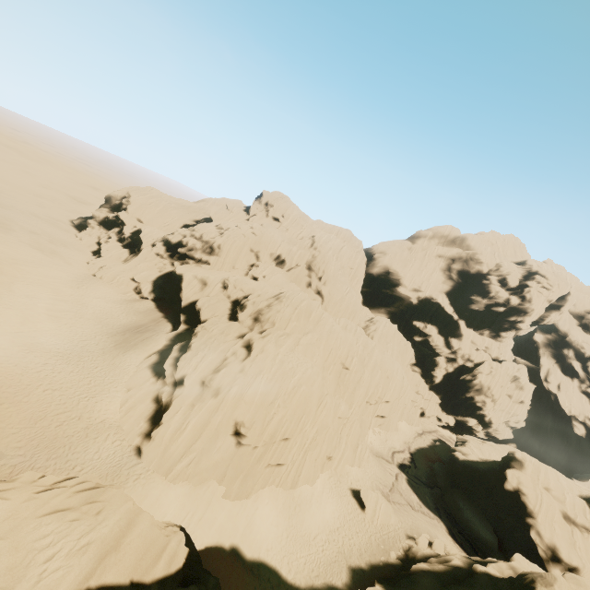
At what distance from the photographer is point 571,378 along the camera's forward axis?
6431 centimetres

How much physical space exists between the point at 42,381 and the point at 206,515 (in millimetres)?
17450

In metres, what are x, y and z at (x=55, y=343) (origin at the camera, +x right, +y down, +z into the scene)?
(-23.81, 4.82, 29.36)

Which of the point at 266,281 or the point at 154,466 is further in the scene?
the point at 266,281

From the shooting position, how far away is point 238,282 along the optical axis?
4212 cm

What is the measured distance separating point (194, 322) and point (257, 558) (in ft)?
81.7

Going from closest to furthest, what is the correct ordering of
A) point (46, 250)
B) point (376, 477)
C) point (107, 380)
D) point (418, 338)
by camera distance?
point (107, 380) → point (376, 477) → point (46, 250) → point (418, 338)

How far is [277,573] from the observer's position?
22.1 m

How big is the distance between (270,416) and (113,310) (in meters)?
27.5

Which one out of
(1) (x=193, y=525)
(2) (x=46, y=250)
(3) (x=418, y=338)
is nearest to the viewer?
(1) (x=193, y=525)

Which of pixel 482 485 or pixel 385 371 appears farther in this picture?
pixel 385 371

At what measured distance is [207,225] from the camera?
179ft

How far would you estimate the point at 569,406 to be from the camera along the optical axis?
2359 inches

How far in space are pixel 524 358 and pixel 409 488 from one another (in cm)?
5650

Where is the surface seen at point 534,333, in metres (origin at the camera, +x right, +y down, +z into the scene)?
(61.33, 9.81, 75.62)

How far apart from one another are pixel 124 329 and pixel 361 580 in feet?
114

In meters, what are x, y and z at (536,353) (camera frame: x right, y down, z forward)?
(58.99, 14.32, 72.19)

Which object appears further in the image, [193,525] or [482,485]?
[482,485]

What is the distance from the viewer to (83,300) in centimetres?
3841

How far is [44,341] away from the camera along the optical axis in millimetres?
28672

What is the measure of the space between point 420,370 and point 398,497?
30.4 m

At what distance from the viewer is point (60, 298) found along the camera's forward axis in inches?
1414

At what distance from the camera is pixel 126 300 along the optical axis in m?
44.2
